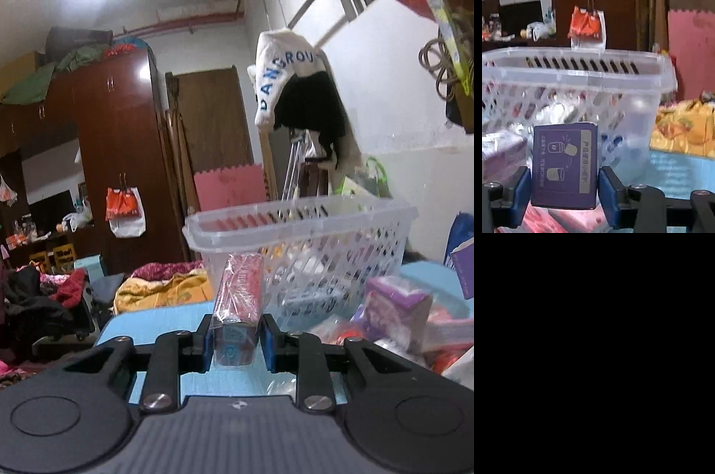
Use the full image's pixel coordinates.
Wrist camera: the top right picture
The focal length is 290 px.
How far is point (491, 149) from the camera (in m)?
0.23
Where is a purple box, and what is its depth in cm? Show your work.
Location: (564, 166)
Endpoints: (564, 209), (566, 124)
Span in pixels = √((566 − 564)² + (209 − 124)²) = 85 px
True span ≈ 3.9 cm
Depth = focal length × true span ÷ span in pixels = 290 × 3.9 ÷ 85 = 13.3 cm
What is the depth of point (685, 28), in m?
2.50
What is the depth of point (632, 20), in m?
2.34
